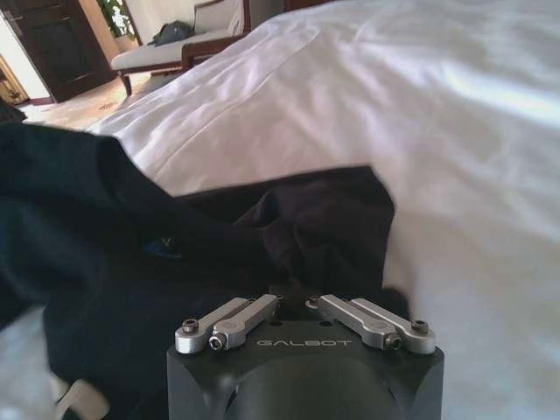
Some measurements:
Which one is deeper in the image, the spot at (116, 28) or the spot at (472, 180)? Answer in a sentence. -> Of the spot at (472, 180) and the spot at (116, 28), the more remote from the camera is the spot at (116, 28).
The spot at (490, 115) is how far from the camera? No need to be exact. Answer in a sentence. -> In camera coordinates, the spot at (490, 115) has a depth of 390 mm.
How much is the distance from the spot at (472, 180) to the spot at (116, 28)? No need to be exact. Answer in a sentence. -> Between the spot at (472, 180) and the spot at (116, 28), the distance is 5602 mm.
